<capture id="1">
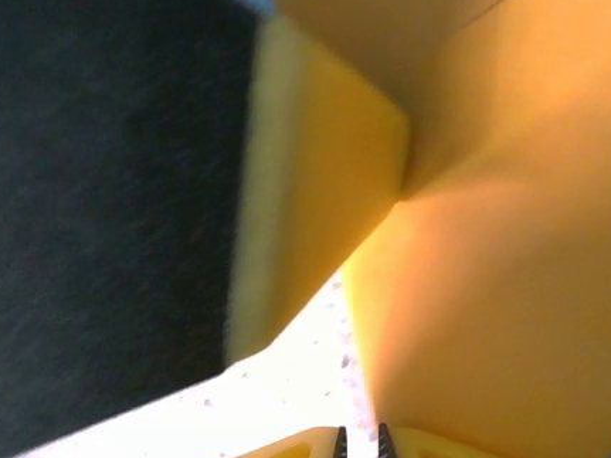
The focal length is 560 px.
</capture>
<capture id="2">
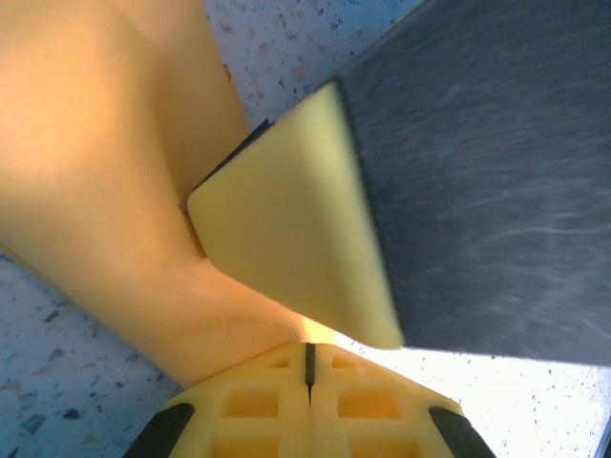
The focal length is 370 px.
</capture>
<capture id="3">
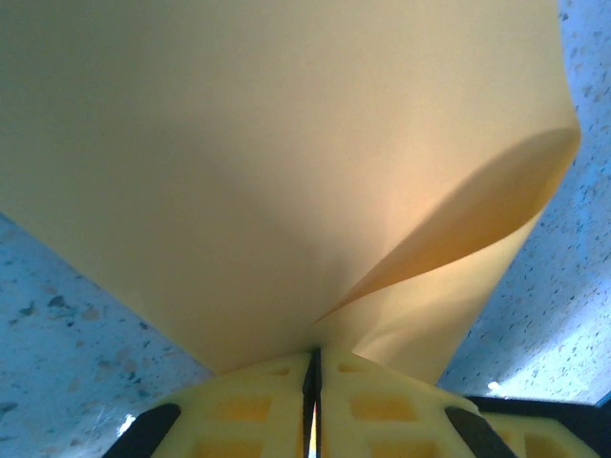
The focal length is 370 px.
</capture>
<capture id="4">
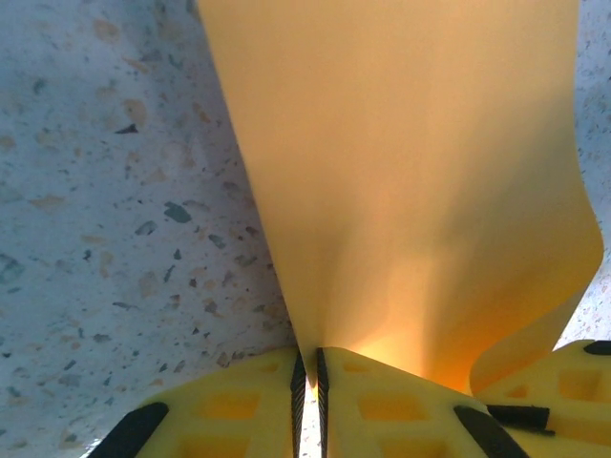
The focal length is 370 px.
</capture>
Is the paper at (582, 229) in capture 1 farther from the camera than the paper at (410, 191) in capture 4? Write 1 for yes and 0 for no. 0
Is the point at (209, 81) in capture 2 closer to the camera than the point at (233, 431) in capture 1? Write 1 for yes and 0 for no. 1
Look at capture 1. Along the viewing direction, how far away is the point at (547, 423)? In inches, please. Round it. roughly 3 in
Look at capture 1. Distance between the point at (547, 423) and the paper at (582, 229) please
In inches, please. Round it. roughly 1 in
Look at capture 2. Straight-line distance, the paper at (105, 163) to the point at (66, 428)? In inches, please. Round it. roughly 2 in
